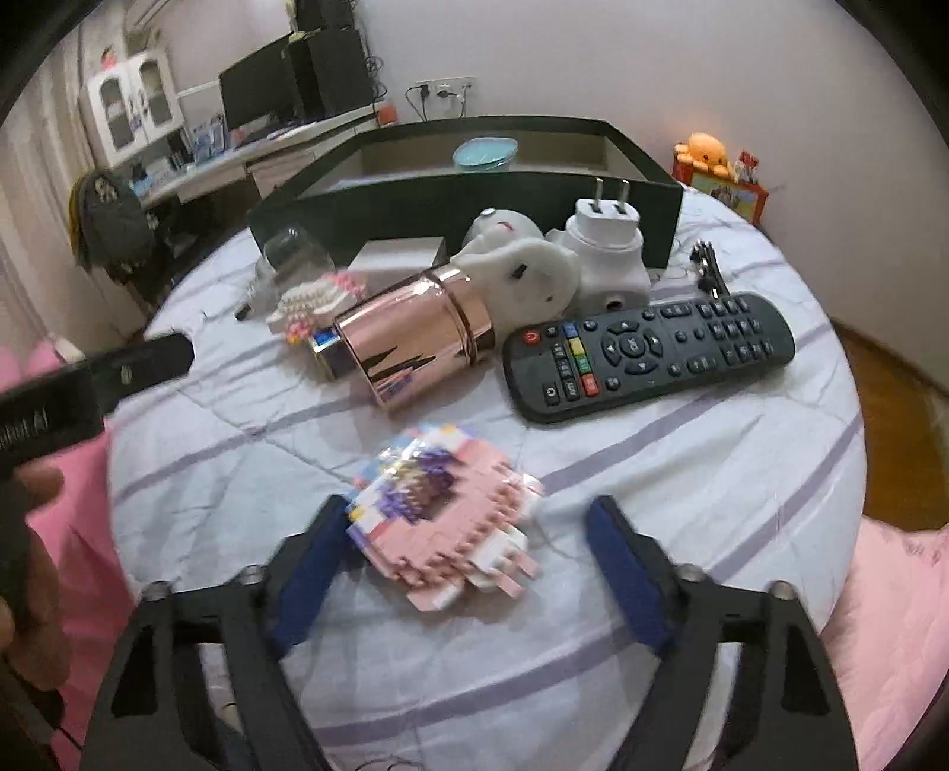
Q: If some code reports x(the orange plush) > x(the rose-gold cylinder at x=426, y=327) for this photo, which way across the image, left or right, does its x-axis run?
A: right
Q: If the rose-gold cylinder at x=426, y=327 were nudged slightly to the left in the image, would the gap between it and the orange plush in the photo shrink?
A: no
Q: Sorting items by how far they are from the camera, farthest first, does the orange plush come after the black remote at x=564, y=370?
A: no
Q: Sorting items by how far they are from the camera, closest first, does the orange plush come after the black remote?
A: yes
